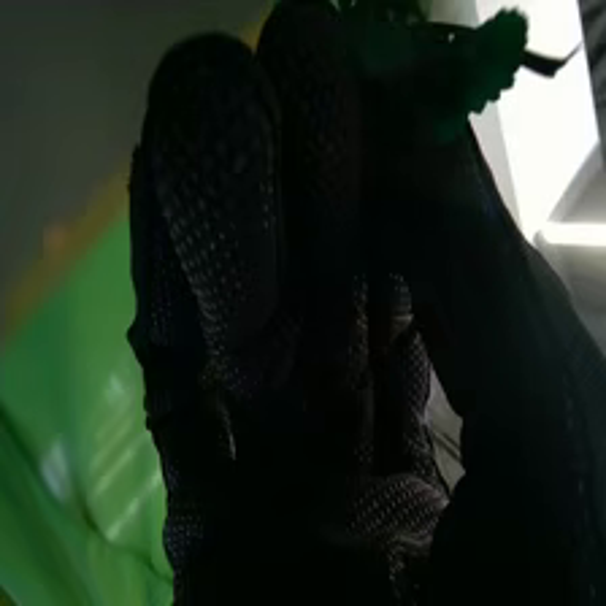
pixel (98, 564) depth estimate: 1191 mm.
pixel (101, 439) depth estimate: 1180 mm.
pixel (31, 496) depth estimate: 1104 mm.
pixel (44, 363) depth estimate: 1107 mm.
